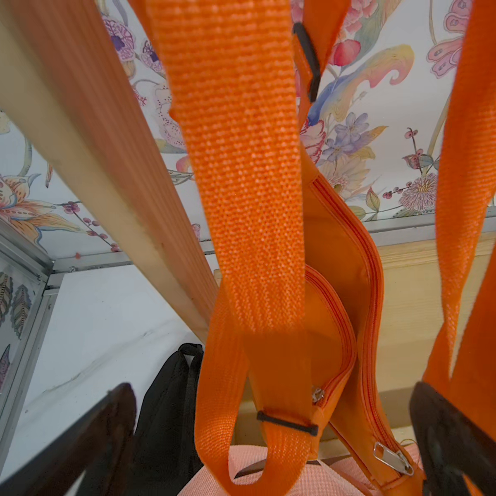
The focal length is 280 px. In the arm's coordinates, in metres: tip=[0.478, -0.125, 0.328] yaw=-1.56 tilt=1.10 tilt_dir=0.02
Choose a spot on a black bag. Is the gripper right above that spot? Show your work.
Black bag: at (166, 462)
Going straight down, the gripper lands at: (278, 442)
Error right in the image: about -0.128 m
Error up in the image: about -0.018 m
Image right, in the arm's axes = (cos(yaw), sin(yaw)) = (cos(-1.56), sin(-1.56)) = (0.011, -1.000)
Image up, in the arm's axes = (-sin(yaw), cos(yaw)) = (1.000, 0.011)
Move = error right * image right + error up * image up = -0.128 * (0.011, -1.000) + (-0.018) * (1.000, 0.011) = (-0.019, 0.128) m
Goal = tip + move = (0.478, -0.125) + (-0.019, 0.128) = (0.459, 0.003) m
Length of the move = sqrt((-0.019)^2 + 0.128^2) = 0.129 m
Lined up (within 0.02 m)? 0.129 >= 0.02, so no
